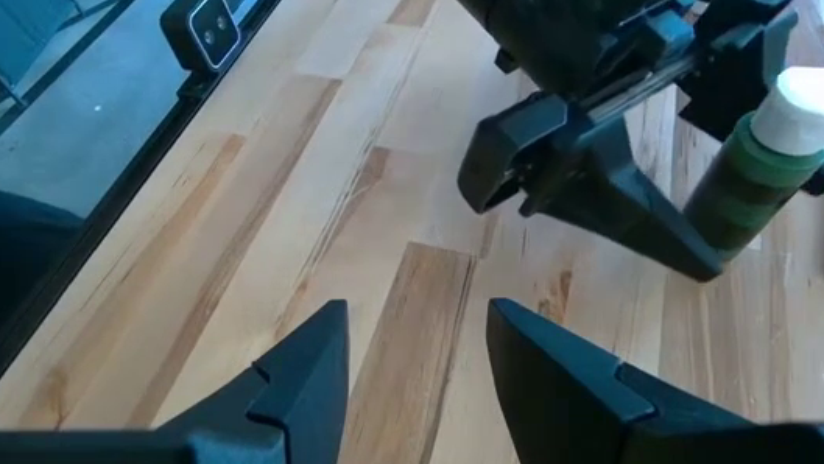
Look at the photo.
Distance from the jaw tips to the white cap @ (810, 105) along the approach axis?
roughly 86 millimetres
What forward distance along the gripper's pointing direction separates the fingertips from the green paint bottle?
roughly 97 millimetres
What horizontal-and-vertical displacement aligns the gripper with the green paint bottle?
right by 144 millimetres, up by 16 millimetres
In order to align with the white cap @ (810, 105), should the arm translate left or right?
right
